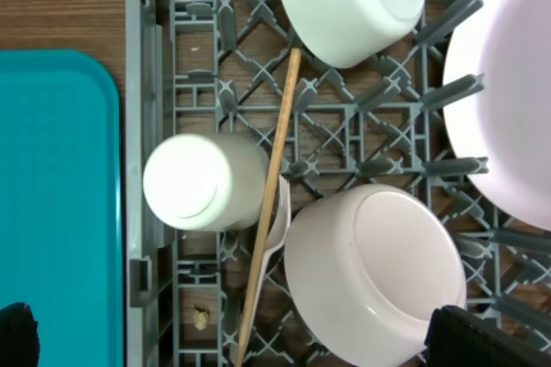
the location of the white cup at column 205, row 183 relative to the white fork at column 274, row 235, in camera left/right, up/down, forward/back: 45 mm to the left, 38 mm up and 54 mm back
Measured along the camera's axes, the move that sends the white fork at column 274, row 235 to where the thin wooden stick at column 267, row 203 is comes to 5 mm to the left, 23 mm up and 4 mm back.
